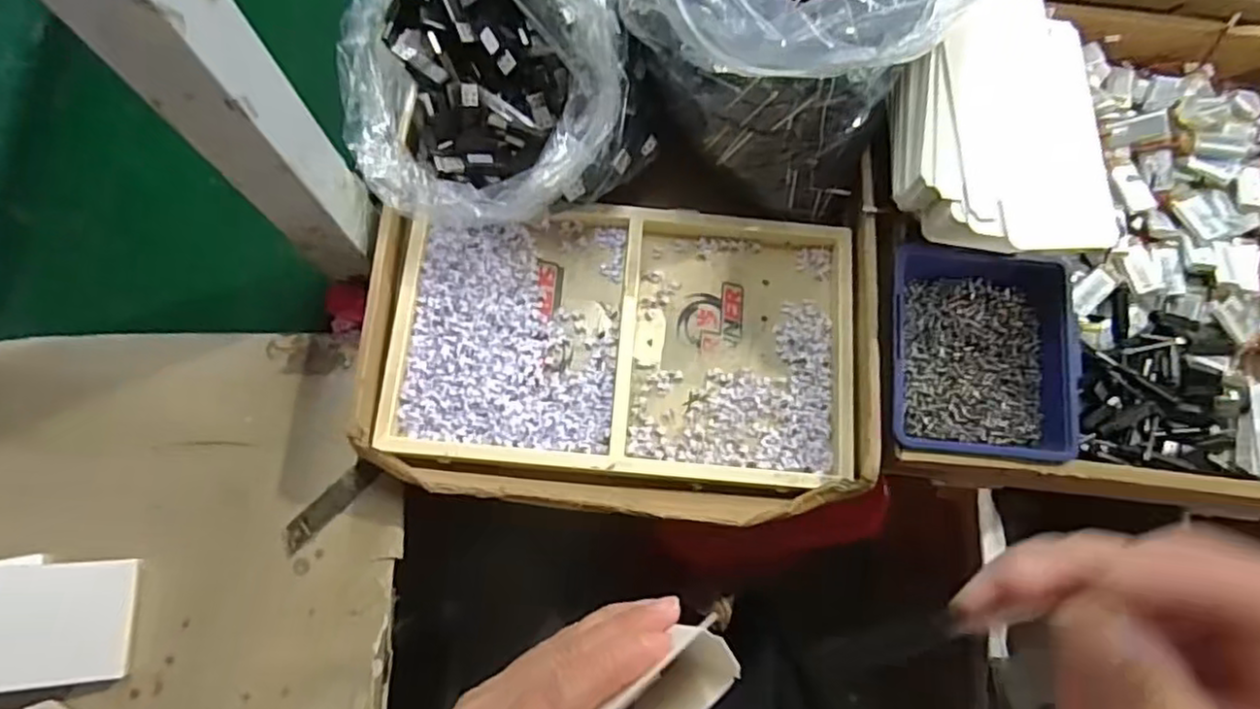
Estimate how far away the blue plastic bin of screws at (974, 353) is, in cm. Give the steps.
Endpoints: (985, 253), (985, 458)
True size: about 14.2 cm
Size in the image = 458 - 253 = 205 px
Focal length: about 670 px
Depth = focal length * true size / size in the image = 670 * 14.2 / 205 = 46.4 cm
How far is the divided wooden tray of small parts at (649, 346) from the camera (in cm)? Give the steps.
Endpoints: (361, 349), (880, 376)
True size: about 36.2 cm
Size in the image = sqrt((880 - 361)^2 + (376 - 349)^2) = 520 px
Depth = focal length * true size / size in the image = 670 * 36.2 / 520 = 46.6 cm
